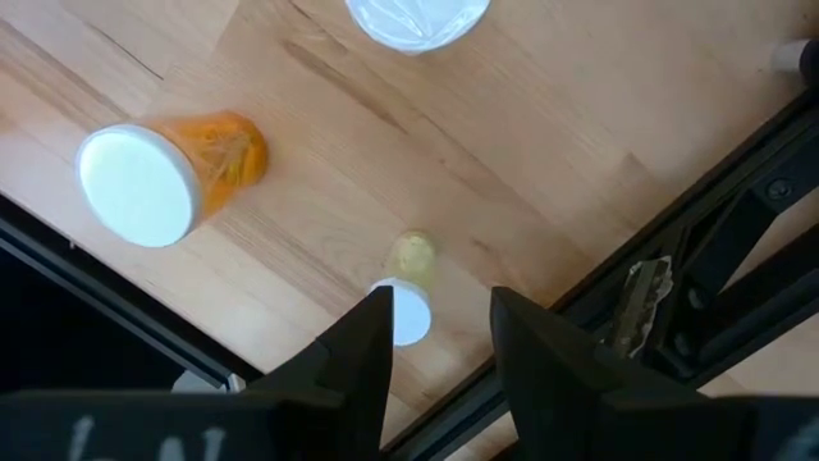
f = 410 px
Query: Looking at the picture, what's the actual width of the wider orange bottle?
Result: 4.2 cm
Query: How long is the wider orange bottle, measured along its longest visible side?
Result: 7.4 cm
Query: what is distance between the wider orange bottle located at x=163, y=167 and the black frame rail located at x=772, y=155
Result: 22.6 cm
